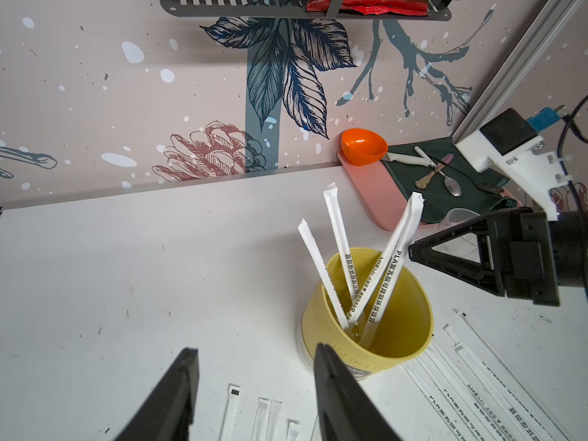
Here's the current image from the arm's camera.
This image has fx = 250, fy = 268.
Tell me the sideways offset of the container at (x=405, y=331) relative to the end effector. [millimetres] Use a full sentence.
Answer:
The lateral move that lines the hand up with the container at (x=405, y=331) is 169 mm to the right.
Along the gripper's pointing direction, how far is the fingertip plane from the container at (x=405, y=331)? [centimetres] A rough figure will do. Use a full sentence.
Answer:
Measured along the approach axis, the fingertips are short of the container at (x=405, y=331) by 13 cm.
